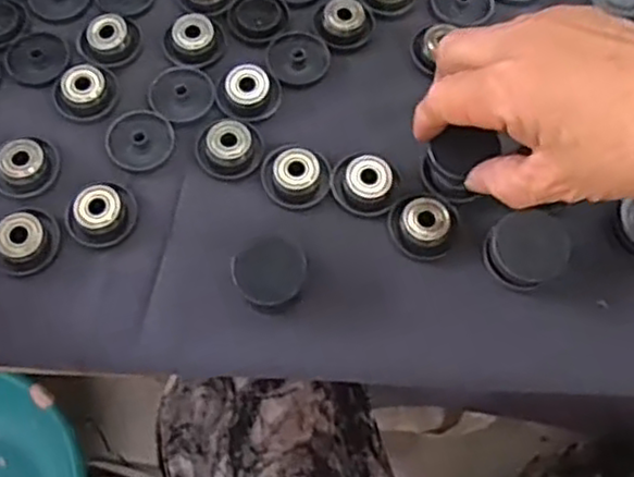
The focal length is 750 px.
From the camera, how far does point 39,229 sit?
1.143 feet

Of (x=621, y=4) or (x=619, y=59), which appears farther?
(x=621, y=4)

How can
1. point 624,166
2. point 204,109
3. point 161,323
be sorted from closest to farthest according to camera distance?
point 624,166
point 161,323
point 204,109

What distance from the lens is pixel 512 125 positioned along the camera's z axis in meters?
0.289

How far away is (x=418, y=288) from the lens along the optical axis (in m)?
0.369

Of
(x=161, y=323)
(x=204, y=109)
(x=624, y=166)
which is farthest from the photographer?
(x=204, y=109)

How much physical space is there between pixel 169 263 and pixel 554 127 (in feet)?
0.596

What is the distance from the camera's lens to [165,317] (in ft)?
1.144

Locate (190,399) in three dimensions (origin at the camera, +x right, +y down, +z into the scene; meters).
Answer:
(-0.069, 0.087, 0.413)

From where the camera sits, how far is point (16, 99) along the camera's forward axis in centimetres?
38.1

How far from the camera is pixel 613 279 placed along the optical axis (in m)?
0.367

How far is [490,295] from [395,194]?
0.066m

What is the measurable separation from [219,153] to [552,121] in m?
0.159

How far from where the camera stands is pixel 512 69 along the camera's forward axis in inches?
11.10

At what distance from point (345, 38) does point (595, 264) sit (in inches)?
6.75

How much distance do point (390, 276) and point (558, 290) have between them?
0.254ft

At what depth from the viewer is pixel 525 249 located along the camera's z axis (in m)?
0.348

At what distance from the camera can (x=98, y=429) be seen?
0.792 meters

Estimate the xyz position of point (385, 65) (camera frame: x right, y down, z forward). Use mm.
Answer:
(36, -92, 402)

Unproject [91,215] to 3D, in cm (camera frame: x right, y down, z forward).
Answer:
(-10.6, -1.1, 34.8)

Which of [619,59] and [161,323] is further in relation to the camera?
[161,323]

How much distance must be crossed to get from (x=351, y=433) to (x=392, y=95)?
0.583 ft
